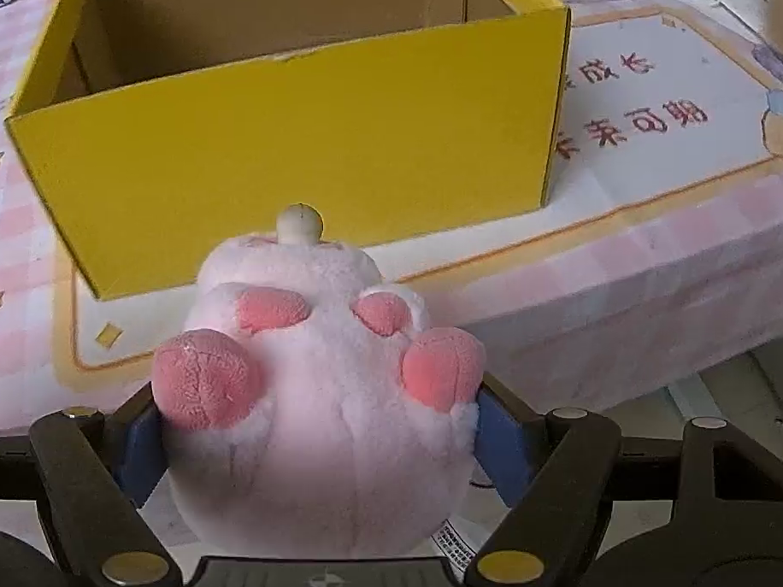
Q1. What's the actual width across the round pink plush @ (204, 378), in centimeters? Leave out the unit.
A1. 2

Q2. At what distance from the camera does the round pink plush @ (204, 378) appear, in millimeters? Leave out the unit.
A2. 107

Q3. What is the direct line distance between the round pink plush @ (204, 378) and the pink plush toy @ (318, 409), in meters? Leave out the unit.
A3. 0.02

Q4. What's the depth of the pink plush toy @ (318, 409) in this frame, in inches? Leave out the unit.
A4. 4

